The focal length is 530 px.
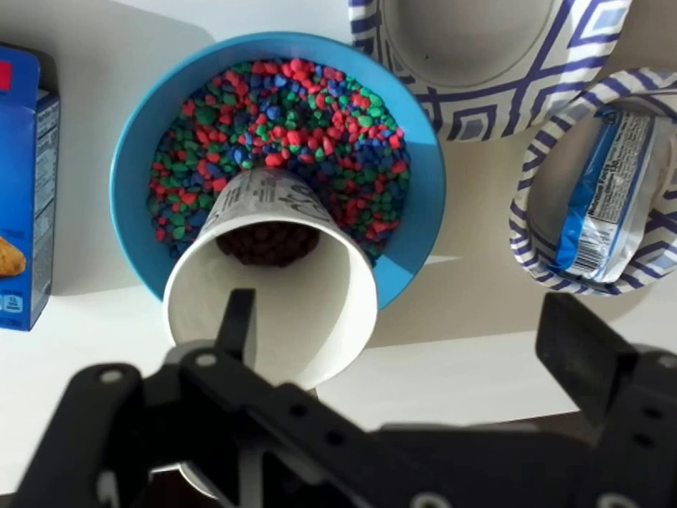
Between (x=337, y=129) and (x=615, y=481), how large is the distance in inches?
9.42

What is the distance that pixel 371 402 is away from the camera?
0.45m

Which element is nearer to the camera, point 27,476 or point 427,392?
point 27,476

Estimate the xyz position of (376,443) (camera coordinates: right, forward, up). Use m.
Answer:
(0.006, 0.082, -0.029)

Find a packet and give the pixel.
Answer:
(612, 196)

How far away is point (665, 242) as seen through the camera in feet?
1.23

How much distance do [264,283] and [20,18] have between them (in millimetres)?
196

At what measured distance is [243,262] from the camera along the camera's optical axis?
317 millimetres

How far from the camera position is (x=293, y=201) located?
0.23m

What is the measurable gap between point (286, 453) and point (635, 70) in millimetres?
311

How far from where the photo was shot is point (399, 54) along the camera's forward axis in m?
0.31

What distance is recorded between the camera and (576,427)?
490 mm

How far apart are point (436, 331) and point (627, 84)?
0.21 m

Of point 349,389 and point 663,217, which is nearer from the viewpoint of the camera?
point 663,217

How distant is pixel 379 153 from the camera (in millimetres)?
295

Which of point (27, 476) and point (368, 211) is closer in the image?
point (27, 476)

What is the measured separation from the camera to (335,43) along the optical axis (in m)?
0.24

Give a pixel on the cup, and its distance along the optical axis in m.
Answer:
(310, 303), 0.279 m

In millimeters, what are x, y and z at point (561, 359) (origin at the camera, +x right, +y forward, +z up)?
(61, 151, -29)
